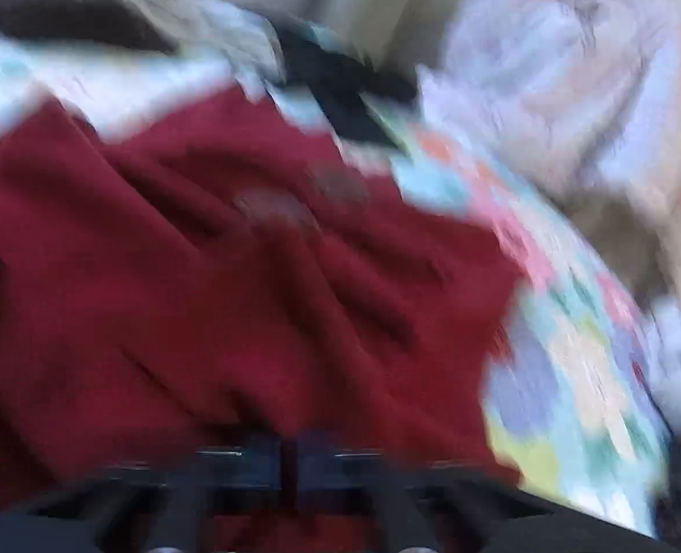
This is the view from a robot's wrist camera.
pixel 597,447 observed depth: 0.299 m
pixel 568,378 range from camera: 0.342 m
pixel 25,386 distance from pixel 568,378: 0.394 m
